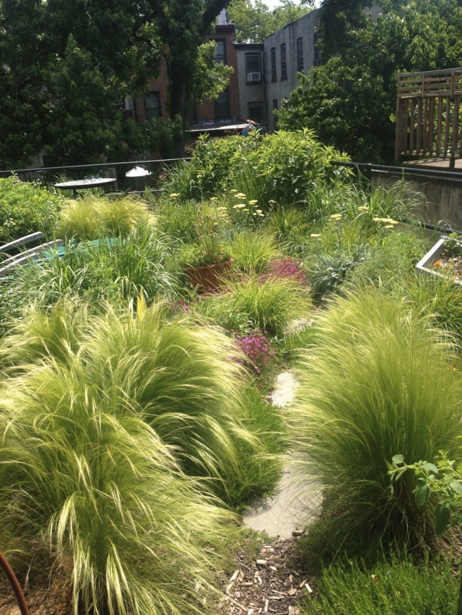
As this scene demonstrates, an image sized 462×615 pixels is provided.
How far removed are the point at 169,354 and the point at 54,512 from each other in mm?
1048

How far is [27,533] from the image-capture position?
7.07 ft

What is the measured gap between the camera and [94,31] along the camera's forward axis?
18172 millimetres

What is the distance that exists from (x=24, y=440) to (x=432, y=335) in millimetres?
2588

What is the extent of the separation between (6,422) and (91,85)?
18148 millimetres

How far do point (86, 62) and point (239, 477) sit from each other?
1826cm

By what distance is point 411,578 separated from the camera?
1878 mm

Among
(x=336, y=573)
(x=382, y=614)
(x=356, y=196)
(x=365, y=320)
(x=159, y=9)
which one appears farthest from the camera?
(x=159, y=9)

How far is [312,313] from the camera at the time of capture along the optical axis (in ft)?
16.9

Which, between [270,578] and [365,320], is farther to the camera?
[365,320]

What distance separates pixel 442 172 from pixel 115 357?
476 cm

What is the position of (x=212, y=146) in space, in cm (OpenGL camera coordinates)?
(-34, 291, -976)

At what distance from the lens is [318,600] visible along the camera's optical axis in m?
2.09

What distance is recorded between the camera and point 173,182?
9.36 meters

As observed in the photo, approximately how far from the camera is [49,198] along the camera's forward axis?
782 cm

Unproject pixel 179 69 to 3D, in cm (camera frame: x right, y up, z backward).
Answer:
(-198, 914, -2073)

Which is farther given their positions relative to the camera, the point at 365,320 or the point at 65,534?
the point at 365,320

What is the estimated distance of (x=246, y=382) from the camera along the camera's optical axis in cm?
371

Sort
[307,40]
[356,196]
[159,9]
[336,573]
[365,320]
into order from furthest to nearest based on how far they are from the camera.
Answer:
[307,40], [159,9], [356,196], [365,320], [336,573]

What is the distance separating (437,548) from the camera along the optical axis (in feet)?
7.31

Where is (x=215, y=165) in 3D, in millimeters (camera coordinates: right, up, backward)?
(-259, 2439, -9258)

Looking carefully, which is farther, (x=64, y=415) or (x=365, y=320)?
(x=365, y=320)

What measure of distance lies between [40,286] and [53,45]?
18.2m
